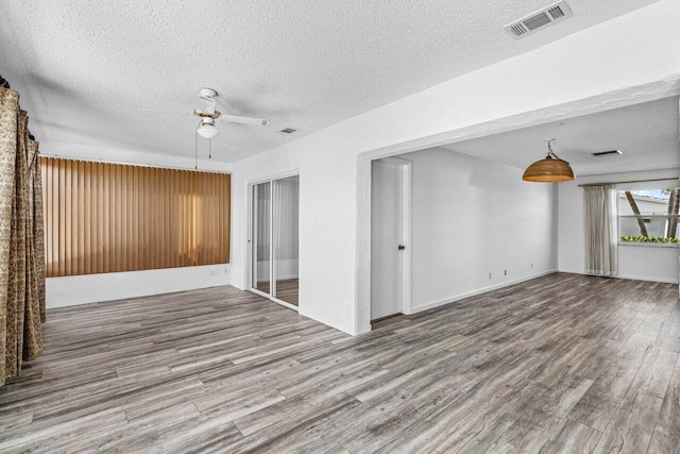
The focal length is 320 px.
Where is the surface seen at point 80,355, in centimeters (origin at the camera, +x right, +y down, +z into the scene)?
(-267, 132, 325)

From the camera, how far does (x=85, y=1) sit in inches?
72.6

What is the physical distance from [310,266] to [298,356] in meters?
1.52

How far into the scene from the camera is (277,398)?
98.1 inches

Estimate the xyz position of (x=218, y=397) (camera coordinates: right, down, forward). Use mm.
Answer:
(-968, 1353, 2514)

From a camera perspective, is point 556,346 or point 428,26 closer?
point 428,26

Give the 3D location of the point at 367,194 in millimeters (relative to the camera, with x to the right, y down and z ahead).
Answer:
(337, -409, 3924)

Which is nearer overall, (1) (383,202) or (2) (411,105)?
(2) (411,105)

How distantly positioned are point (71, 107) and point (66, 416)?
10.4ft

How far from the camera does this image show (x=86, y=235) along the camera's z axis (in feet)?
16.9

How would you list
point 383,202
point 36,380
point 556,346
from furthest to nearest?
point 383,202, point 556,346, point 36,380

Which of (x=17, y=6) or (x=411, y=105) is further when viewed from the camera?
(x=411, y=105)

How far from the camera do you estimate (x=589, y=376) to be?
2.85 meters

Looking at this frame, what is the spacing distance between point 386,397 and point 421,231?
290cm

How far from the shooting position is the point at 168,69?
265 cm

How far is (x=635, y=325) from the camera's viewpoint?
4242mm

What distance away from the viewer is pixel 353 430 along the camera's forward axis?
2121 millimetres

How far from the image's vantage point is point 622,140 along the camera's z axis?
486 centimetres

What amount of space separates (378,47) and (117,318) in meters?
4.82

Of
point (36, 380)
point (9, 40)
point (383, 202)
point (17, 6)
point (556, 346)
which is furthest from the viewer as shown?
point (383, 202)

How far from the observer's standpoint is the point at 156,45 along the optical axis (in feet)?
7.52

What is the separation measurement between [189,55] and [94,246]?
434 cm

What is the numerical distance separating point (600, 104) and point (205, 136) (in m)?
3.16
